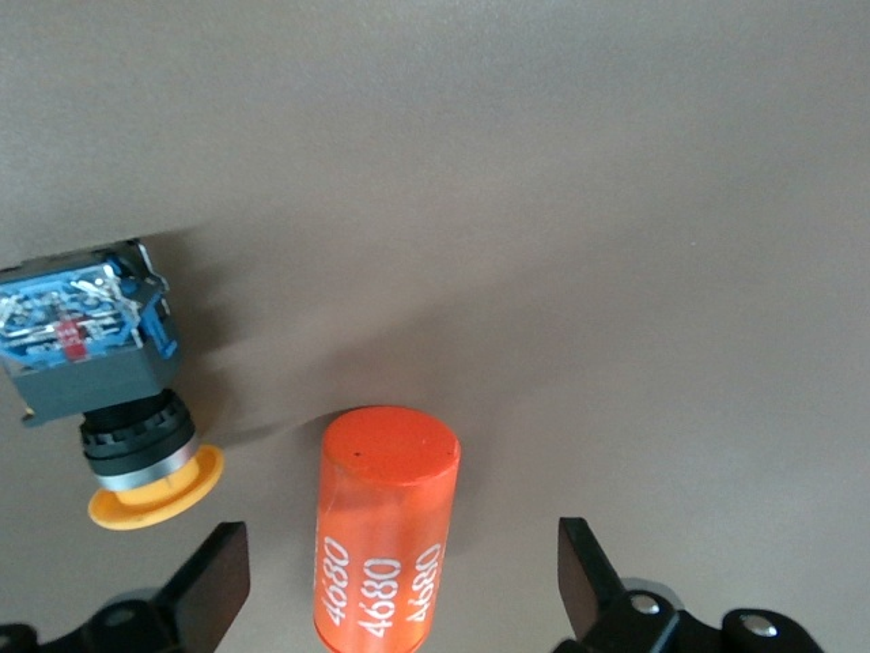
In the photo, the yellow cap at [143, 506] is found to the left of the gripper.
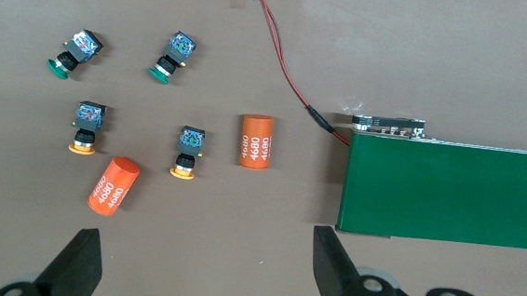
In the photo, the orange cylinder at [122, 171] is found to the left of the gripper.
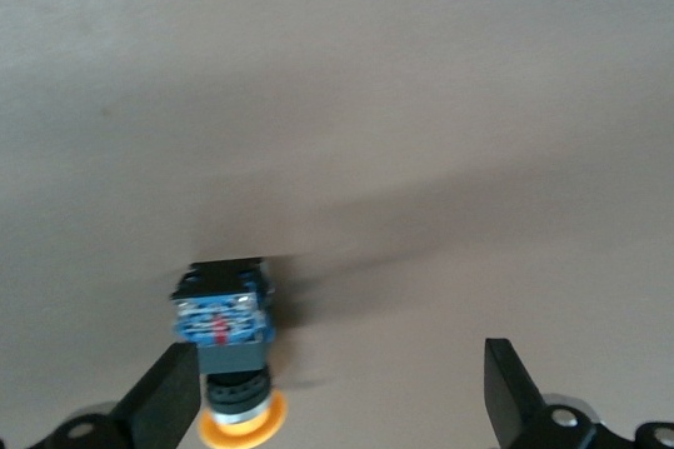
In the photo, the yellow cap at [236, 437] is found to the left of the gripper.
